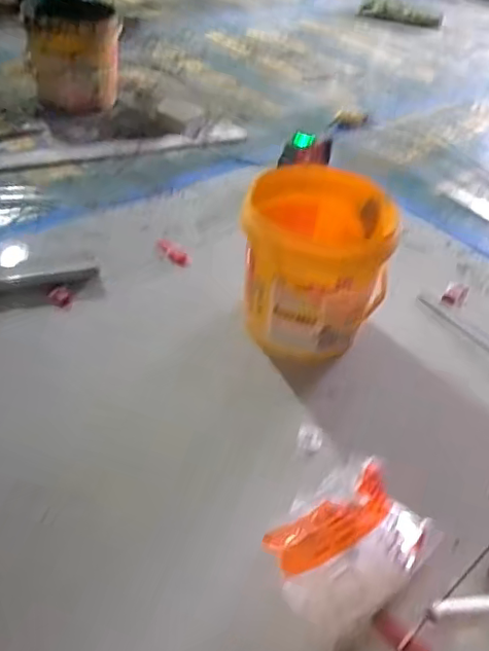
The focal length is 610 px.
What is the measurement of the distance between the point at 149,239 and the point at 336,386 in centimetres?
49.5

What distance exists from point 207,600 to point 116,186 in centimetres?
91.5

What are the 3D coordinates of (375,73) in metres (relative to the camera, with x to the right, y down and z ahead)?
(0.461, -0.890, 2.069)

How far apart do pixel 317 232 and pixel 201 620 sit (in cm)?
61.8

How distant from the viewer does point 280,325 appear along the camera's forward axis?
39.49 inches

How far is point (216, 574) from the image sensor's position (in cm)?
71.5

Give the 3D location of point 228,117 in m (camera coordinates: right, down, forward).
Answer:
(-0.047, -0.593, 1.700)

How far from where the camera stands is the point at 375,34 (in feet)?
8.163

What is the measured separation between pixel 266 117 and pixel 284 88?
217 millimetres

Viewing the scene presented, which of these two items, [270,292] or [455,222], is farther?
[455,222]

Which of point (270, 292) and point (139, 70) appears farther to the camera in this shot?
point (139, 70)

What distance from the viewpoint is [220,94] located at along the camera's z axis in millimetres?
1858

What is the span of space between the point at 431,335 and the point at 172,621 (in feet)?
2.112

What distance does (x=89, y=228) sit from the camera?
120.8 centimetres

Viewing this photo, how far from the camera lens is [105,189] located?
1.321 m

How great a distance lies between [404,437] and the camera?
0.958 m

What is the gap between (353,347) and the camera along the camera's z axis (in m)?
1.013

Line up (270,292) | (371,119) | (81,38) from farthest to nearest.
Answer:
1. (371,119)
2. (81,38)
3. (270,292)

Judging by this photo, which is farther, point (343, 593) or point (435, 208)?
point (435, 208)

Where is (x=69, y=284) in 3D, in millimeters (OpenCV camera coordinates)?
(-306, -74, 1085)

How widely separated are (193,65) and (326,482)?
1.639 m

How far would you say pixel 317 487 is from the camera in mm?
805

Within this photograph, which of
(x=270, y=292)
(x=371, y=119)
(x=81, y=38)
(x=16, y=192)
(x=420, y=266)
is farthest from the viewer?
(x=371, y=119)
